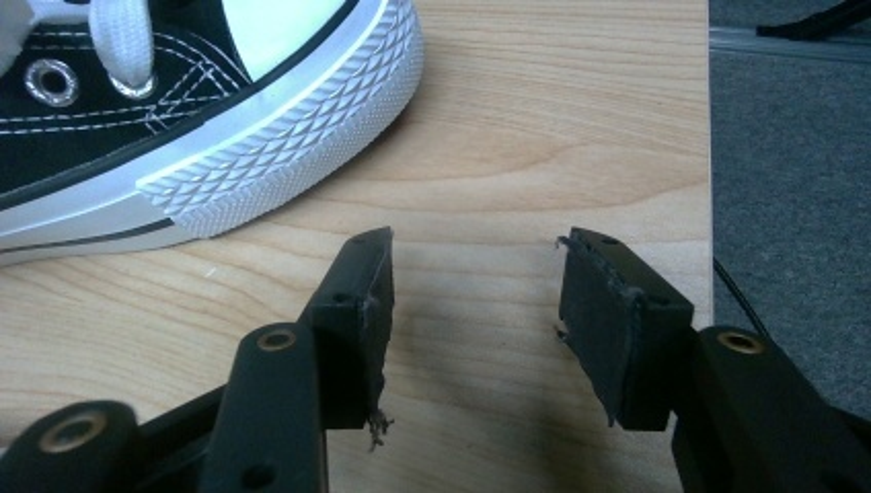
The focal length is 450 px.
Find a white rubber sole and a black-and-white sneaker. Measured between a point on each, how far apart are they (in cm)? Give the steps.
White rubber sole: at (280, 140), depth ≈ 11.3 cm
Black-and-white sneaker: at (190, 107), depth ≈ 10.7 cm
Offset across the image ≈ 2.1 cm
Depth offset = 11.3 − 10.7 = 0.6 cm
Distance = √(offset across the image² + depth offset²) = √(2.1² + 0.6²) = 2.2 cm
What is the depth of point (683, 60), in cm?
15.3
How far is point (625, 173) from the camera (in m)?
0.13
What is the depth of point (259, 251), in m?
0.13
